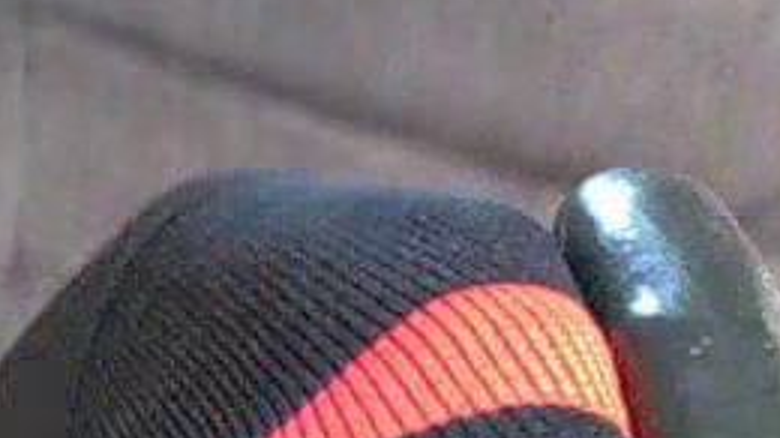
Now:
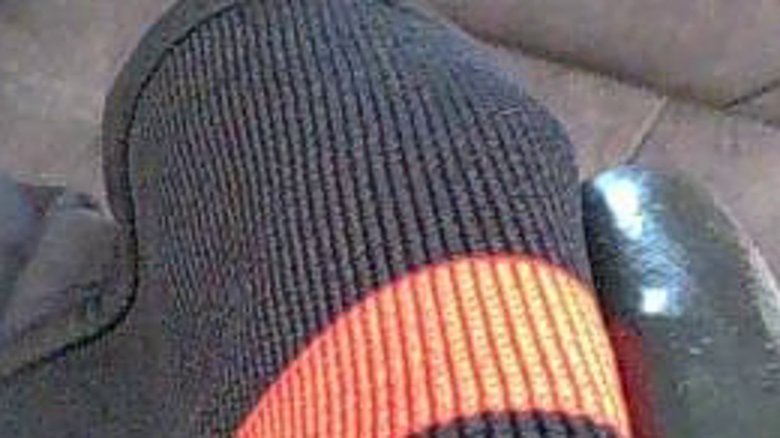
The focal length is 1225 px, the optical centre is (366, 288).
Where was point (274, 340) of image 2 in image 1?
moved
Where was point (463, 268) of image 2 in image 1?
moved
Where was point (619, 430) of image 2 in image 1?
on the gripper
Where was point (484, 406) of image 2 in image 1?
moved
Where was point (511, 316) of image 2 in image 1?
moved
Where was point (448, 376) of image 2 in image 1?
moved
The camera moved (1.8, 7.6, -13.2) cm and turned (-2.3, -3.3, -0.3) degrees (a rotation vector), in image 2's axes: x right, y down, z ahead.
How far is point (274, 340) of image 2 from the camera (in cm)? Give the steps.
Same point in image 1: it moved, so can't triangulate
Depth ≈ 7.2 cm
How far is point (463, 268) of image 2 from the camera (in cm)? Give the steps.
Same point in image 1: it moved, so can't triangulate
Depth ≈ 6.9 cm
